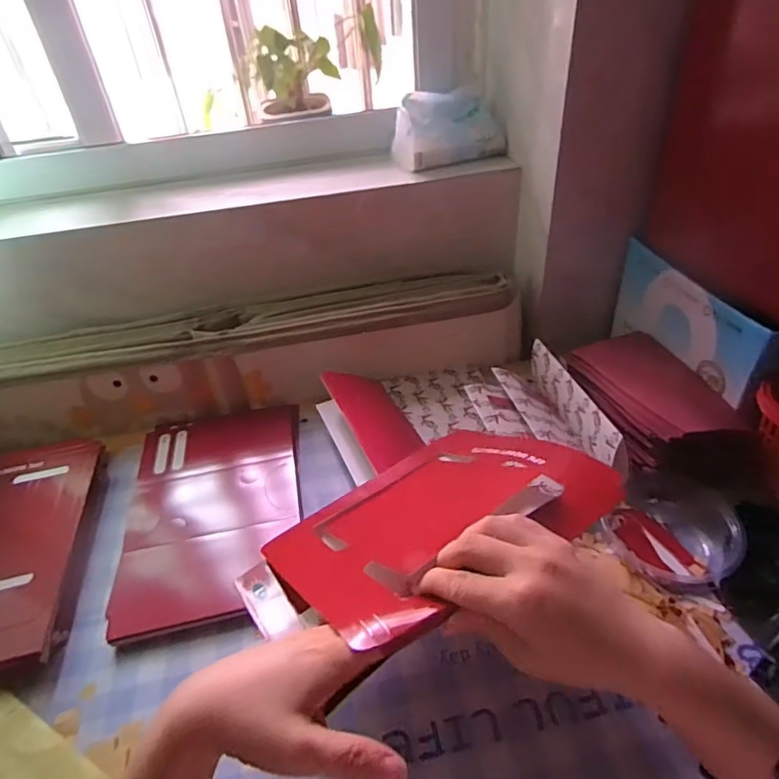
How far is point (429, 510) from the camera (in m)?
0.405
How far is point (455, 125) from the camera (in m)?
0.661
